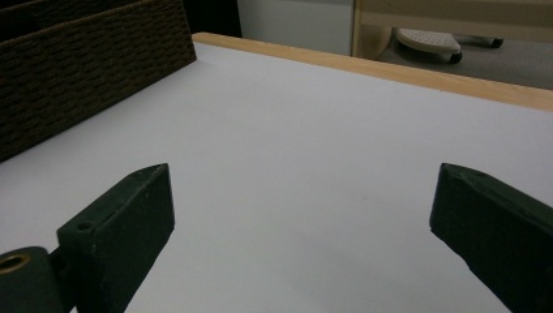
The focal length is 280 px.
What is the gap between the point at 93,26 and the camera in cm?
38.9

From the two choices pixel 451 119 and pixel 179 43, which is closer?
pixel 451 119

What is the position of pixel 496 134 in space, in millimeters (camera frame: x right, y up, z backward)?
(238, 23, -304)

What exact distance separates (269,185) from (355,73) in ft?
0.939

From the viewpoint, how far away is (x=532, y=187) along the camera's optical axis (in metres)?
0.249

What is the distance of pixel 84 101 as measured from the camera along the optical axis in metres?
0.409

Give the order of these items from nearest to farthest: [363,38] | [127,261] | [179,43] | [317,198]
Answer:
[127,261] → [317,198] → [179,43] → [363,38]

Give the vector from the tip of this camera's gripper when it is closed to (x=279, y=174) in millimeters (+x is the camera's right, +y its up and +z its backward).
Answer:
(-5, -12, -183)

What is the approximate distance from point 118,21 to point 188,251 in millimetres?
362

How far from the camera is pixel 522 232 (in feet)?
0.212

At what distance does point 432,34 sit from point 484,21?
631mm

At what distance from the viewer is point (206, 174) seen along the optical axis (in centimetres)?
30.8

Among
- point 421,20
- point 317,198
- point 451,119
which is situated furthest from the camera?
point 421,20

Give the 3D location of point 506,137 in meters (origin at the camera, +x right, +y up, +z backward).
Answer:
(0.245, 0.020, -0.299)

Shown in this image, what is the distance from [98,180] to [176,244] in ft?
0.475

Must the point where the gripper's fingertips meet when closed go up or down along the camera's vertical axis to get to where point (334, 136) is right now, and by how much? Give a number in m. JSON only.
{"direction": "up", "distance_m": 0.030}

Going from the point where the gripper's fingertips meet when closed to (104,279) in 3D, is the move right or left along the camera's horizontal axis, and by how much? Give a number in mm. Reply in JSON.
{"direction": "left", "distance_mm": 46}

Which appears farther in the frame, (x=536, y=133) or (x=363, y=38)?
(x=363, y=38)

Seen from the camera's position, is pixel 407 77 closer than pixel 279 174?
No

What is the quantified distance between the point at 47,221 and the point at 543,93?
0.600 m

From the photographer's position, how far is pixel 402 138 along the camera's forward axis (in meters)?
0.316

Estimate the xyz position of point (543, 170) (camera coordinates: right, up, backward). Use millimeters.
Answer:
(248, -13, -262)

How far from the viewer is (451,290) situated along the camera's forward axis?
19.4 cm

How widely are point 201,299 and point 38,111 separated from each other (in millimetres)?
347

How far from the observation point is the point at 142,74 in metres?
0.467

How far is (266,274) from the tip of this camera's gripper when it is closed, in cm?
13.6

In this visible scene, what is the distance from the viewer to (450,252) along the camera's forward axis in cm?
21.4
